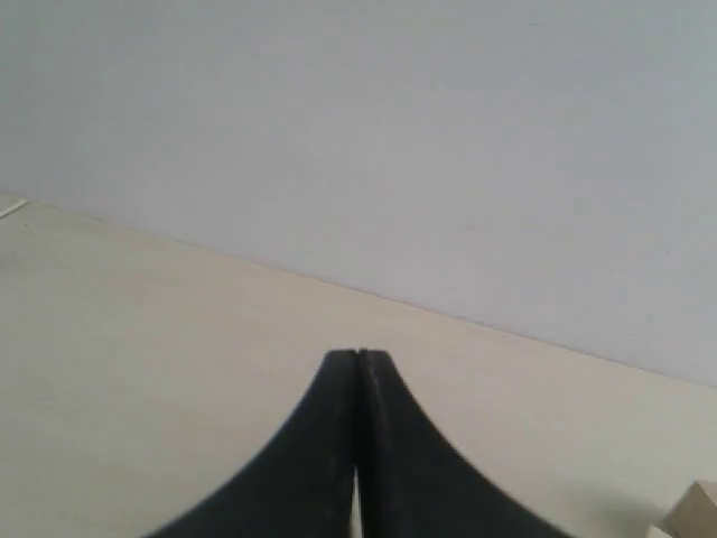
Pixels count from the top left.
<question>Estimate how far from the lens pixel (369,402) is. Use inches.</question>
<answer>3.7 inches</answer>
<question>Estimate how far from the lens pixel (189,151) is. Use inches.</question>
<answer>24.0 inches</answer>
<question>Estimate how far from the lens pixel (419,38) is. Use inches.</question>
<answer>20.7 inches</answer>
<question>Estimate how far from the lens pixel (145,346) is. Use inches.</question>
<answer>19.4 inches</answer>
